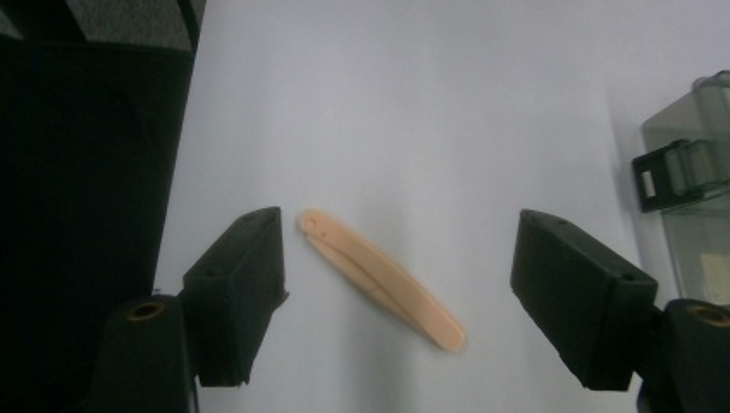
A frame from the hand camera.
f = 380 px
real distance the surface at x=491, y=140 to the surface at x=112, y=71: 298 mm
deeper object, the surface at x=491, y=140 vs the surface at x=484, y=353: the surface at x=491, y=140
depth of the surface at x=112, y=71: 298 mm
distant one of the surface at x=417, y=19, the surface at x=643, y=212: the surface at x=417, y=19
range to the surface at x=618, y=205: 180 mm
the surface at x=296, y=143 depth from viewpoint: 172 mm
